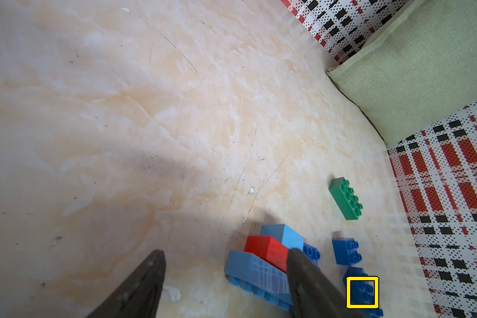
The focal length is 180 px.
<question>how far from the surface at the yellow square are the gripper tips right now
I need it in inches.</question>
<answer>Around 10.8 inches to the surface at the yellow square.</answer>
